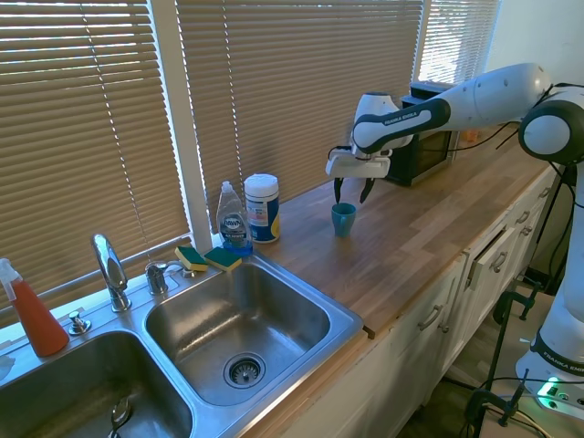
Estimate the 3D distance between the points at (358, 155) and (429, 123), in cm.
28.6
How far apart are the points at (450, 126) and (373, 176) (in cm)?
36.0
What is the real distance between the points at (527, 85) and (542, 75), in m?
0.033
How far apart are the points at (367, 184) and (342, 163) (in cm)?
12.4
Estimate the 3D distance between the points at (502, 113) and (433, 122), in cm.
12.8
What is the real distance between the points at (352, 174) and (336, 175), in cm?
5.3
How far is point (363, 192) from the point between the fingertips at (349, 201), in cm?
5.2
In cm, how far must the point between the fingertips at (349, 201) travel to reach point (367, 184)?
7.8
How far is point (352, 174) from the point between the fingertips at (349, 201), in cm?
10.8
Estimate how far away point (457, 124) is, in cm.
78.9
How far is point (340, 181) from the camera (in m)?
1.127
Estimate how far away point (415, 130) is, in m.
0.826
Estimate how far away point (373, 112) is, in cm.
99.3
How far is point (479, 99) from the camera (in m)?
0.738
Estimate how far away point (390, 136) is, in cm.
87.0
